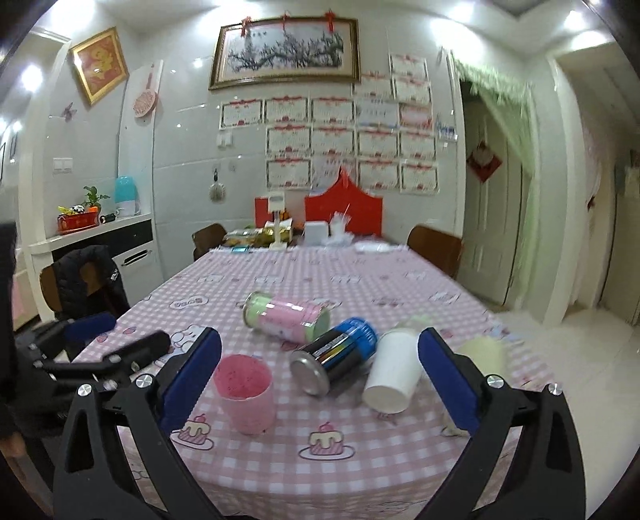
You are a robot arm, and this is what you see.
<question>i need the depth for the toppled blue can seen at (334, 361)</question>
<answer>26 cm</answer>
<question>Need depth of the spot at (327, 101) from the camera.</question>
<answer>127 cm</answer>
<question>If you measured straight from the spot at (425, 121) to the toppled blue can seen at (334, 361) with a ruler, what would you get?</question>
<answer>161 cm</answer>
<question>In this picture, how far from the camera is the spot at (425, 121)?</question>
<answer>131 cm</answer>
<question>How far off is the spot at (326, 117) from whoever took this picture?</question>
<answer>130 cm</answer>
